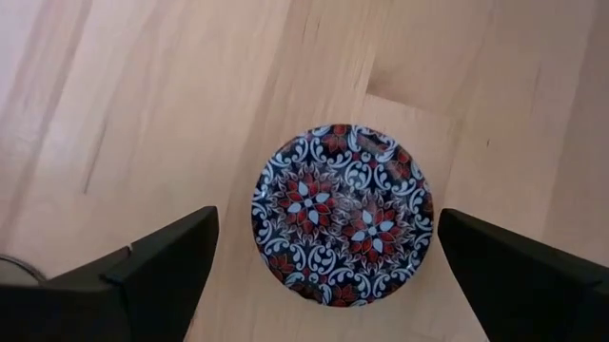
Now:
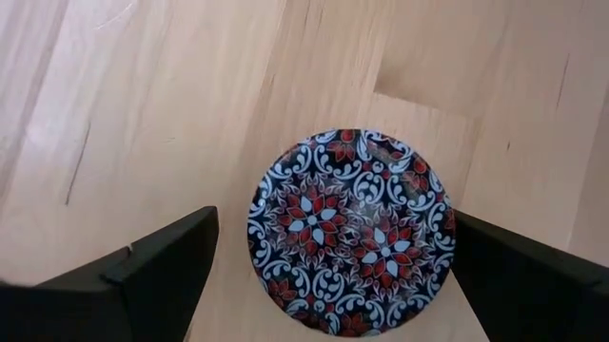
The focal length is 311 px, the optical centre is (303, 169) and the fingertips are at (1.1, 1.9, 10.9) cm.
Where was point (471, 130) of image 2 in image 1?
[454, 129]
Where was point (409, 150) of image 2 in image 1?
[394, 143]
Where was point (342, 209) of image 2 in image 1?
[335, 193]
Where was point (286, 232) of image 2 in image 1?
[286, 213]
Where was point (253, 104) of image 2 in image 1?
[256, 104]
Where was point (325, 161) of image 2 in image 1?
[320, 151]
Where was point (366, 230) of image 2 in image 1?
[356, 212]
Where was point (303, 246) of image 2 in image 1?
[300, 225]
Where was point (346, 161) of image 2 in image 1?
[339, 152]
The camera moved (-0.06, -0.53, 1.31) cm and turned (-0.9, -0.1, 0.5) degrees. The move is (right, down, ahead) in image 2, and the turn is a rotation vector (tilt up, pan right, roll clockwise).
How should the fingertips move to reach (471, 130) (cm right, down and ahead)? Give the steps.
In image 1: (454, 129)
Lens distortion: small
Corrected for the turn = (454, 129) rotated by (0.9, 0.1, -0.5) degrees = (455, 123)
Disparity in x = 455 - 471 = -16 px
Pixels from centre = 455 - 303 = 152 px
Depth = (focal length * move right - pixels from centre * move ahead) / disparity = (311 * (-0.06) - 152 * 1.31) / (-16) = (-18.66 - 199.12) / (-16) = -217.78 / (-16) = 13.6 cm
Right of the camera = (x - centre x) * depth / focal length = (471 - 303) * 13.6 / 311 = 7.3 cm
Down from the camera = (y - centre y) * depth / focal length = (130 - 169) * 13.6 / 311 = -1.7 cm
From the fingertips = (right, down, depth) - fingertips = (7.3, -1.7, 13.6) - (1.1, 1.9, 10.9) = (6.2, -3.6, 2.7) cm
Would closing now pinch that exact spot? no
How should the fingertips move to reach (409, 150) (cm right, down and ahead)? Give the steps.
In image 1: (394, 143)
Lens distortion: small
Corrected for the turn = (394, 143) rotated by (0.9, 0.1, -0.5) degrees = (394, 137)
Disparity in x = 394 - 409 = -15 px
Pixels from centre = 394 - 303 = 91 px
Depth = (focal length * move right - pixels from centre * move ahead) / disparity = (311 * (-0.06) - 91 * 1.31) / (-15) = (-18.66 - 119.21) / (-15) = -137.87 / (-15) = 9.2 cm
Right of the camera = (x - centre x) * depth / focal length = (409 - 303) * 9.2 / 311 = 3.1 cm
Down from the camera = (y - centre y) * depth / focal length = (150 - 169) * 9.2 / 311 = -0.6 cm
From the fingertips = (right, down, depth) - fingertips = (3.1, -0.6, 9.2) - (1.1, 1.9, 10.9) = (2.0, -2.5, -1.7) cm
Would closing now pinch that exact spot? no
